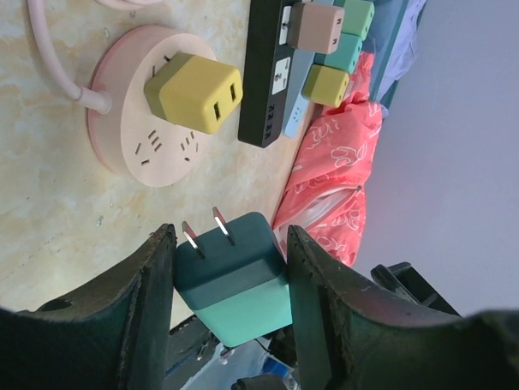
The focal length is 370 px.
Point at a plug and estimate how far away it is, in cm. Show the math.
Pixel: (194, 90)
Opposite edges: (151, 79), (237, 105)
Apparent size = √((237 - 151)² + (105 - 79)²) = 90 px
True size ≈ 5.3 cm
Depth = focal length · true size / apparent size = 370 · 5.3 / 90 = 21.8 cm
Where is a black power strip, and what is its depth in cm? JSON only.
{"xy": [267, 64], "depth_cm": 35.9}
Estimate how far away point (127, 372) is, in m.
0.072
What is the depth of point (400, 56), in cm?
65.5
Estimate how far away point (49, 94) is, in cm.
20.0
